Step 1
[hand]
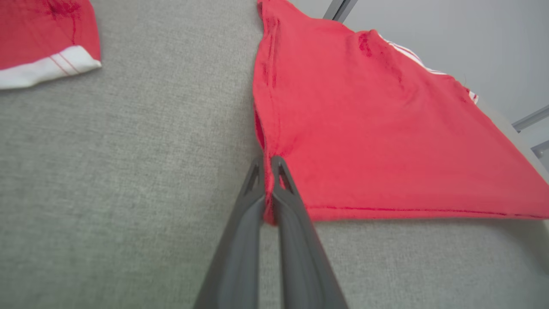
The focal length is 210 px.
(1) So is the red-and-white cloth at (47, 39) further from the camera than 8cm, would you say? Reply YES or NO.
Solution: YES.
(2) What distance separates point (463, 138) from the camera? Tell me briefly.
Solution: Around 25.3cm.
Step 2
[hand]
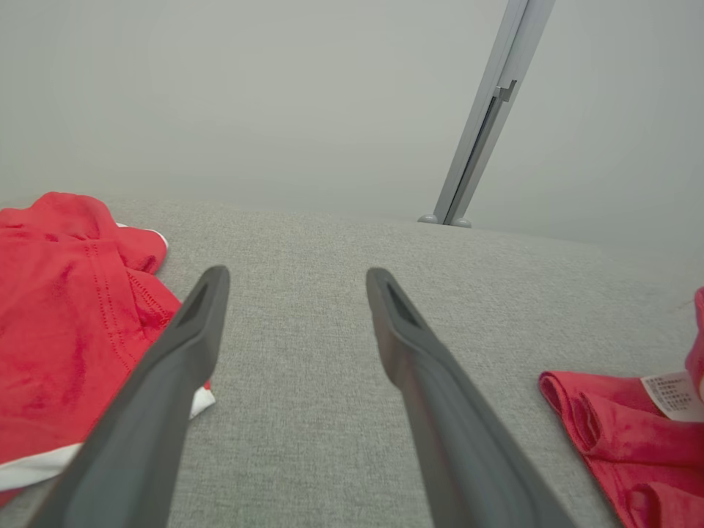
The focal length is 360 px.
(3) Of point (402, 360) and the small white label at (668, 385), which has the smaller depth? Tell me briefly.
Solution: It looks like point (402, 360) is nearer.
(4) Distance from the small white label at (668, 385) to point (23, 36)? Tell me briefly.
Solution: 87.6cm or so.
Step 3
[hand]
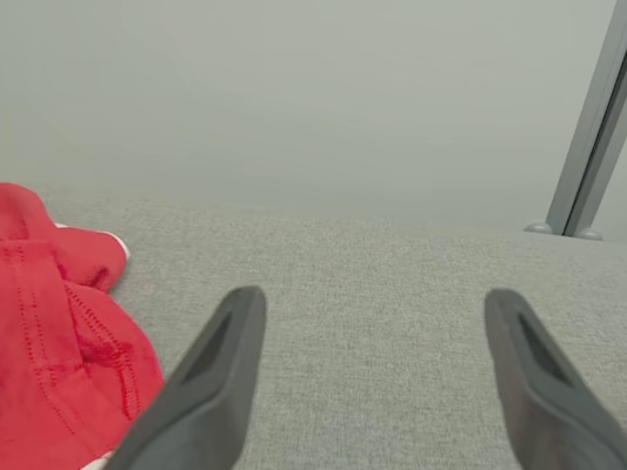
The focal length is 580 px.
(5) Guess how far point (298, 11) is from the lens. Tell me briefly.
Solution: About 66.0cm from the camera.
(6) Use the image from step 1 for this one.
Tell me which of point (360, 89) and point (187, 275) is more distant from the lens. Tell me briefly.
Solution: Probably point (360, 89).
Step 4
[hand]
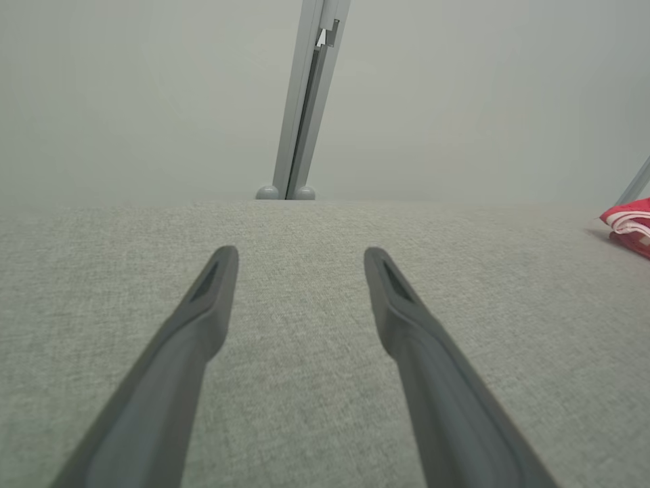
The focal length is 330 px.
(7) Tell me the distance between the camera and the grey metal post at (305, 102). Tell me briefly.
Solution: I'd say 52.7cm.
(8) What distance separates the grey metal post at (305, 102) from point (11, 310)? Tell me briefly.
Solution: Straight line: 48.3cm.
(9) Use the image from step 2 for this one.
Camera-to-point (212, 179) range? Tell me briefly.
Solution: It's about 66.8cm away.
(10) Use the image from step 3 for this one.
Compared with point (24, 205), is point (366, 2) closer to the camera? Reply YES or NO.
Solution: NO.
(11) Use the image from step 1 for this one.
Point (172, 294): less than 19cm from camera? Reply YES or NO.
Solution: YES.
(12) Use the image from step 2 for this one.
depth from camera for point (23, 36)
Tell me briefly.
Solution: Maybe 49.2cm.
